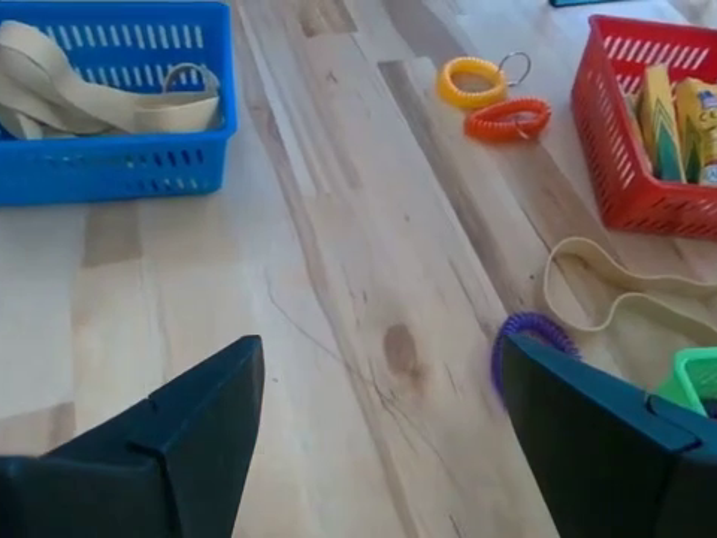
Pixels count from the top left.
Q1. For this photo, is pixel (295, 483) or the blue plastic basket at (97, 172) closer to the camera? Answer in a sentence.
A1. Pixel (295, 483) is nearer the lens.

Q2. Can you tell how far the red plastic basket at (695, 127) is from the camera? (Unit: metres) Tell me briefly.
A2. 0.304 metres, roughly.

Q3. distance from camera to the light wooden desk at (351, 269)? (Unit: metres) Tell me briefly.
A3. Maybe 0.271 metres.

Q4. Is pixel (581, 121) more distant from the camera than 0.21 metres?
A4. yes

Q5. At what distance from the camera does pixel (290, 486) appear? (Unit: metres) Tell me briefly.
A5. Depth: 0.210 metres.

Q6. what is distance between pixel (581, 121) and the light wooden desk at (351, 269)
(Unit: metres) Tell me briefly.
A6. Estimated: 0.208 metres.

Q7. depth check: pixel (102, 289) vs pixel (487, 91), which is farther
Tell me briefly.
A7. Farther: pixel (487, 91)

